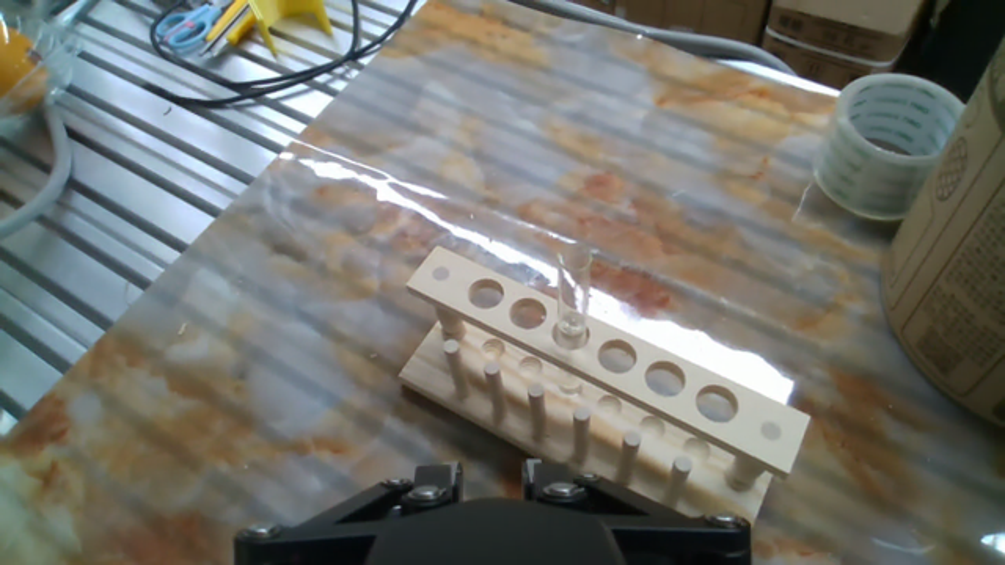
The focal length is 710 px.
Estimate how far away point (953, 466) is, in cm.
43.3
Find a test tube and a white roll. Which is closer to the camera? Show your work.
Test tube: at (567, 335), depth: about 39.3 cm
White roll: at (899, 112), depth: about 55.3 cm
Depths: 39.3 < 55.3
Answer: test tube
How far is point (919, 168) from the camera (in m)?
0.496
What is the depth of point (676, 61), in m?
0.657
